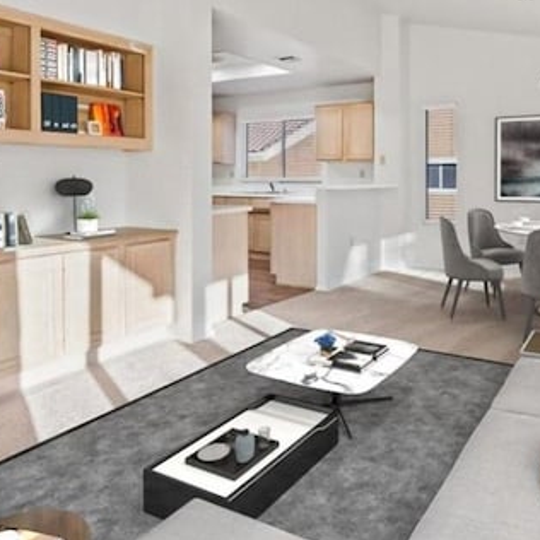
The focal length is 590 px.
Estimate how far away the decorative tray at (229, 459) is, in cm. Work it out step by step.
Endpoints: (185, 463), (278, 443)
Real size ≈ 32.0 cm
Size in the image = √((278 - 185)² + (463 - 443)²) = 95 px
Depth = focal length · real size / size in the image = 590 · 32.0 / 95 = 198.7 cm
